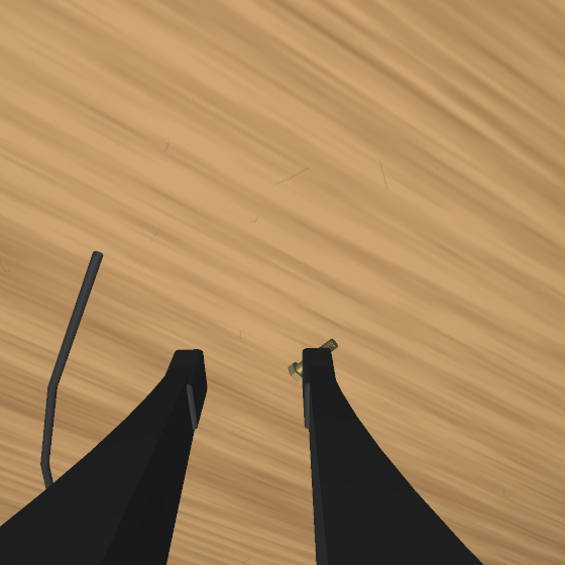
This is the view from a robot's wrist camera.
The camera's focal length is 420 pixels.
Prompt: Tell me the distance from the camera to the bolt at pixel x=298, y=366.
(a) 4.3 cm (b) 18.7 cm (c) 8.9 cm (d) 2.1 cm
Response: b

Prompt: For the point at x=44, y=355 and the point at x=287, y=240, which is farther from the camera?
(a) the point at x=287, y=240 (b) the point at x=44, y=355
Response: b

Prompt: As seen in the photo, which lies farther from the camera: the point at x=284, y=496 or the point at x=378, y=97?
(a) the point at x=284, y=496 (b) the point at x=378, y=97
Response: a

Prompt: Quick sanity check: the point at x=524, y=500 more than 30 cm out from the camera?
(a) No (b) Yes
Response: a

Prompt: Tell me which of the point at x=101, y=419 and the point at x=192, y=181 sits nearer to the lens.
(a) the point at x=192, y=181 (b) the point at x=101, y=419
Response: a

